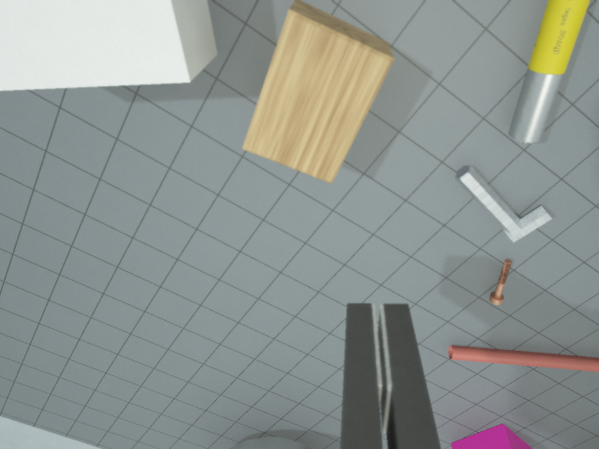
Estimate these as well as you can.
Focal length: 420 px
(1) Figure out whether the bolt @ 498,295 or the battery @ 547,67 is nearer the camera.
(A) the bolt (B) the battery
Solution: B
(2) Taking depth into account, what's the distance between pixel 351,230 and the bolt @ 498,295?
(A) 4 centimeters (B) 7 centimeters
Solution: B
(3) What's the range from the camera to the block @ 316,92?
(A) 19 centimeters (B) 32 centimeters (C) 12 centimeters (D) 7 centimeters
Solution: C
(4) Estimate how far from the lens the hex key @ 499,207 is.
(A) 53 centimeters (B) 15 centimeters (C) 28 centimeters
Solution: B
